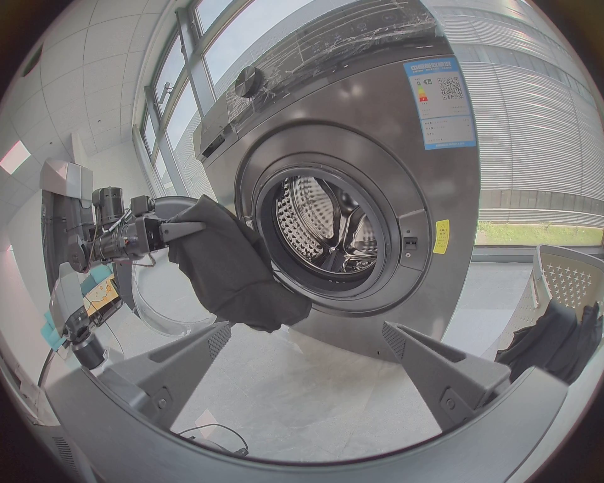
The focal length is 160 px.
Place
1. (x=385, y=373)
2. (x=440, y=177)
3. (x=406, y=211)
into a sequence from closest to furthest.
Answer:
(x=440, y=177), (x=406, y=211), (x=385, y=373)

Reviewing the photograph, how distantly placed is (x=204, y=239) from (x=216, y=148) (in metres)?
0.249

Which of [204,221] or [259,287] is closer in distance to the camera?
[204,221]

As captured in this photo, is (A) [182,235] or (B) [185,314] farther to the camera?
(B) [185,314]

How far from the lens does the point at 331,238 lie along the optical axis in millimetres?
680

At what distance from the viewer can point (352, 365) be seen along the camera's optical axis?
0.465 meters

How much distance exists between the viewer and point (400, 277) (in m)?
0.267

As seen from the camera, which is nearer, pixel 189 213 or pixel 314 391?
pixel 189 213

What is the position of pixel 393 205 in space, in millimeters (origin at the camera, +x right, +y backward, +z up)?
(134, -219, 52)

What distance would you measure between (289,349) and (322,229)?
0.520 m

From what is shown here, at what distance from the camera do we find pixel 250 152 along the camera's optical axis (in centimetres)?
29.8

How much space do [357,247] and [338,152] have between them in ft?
1.531

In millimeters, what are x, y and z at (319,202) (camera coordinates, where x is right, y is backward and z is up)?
(63, -589, 143)

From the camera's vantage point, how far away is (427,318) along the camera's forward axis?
26.9 centimetres

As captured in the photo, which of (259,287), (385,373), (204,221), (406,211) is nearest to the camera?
(406,211)

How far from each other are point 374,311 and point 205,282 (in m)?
0.355

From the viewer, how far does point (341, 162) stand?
0.744ft

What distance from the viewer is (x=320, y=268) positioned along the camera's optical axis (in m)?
0.477

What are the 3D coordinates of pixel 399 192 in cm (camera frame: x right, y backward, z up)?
(13.5, -20.3, 6.7)

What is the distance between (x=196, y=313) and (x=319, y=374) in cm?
45.9

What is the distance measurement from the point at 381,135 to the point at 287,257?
15.11 inches

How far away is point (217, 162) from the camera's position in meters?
0.364

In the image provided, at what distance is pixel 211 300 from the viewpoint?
0.822ft
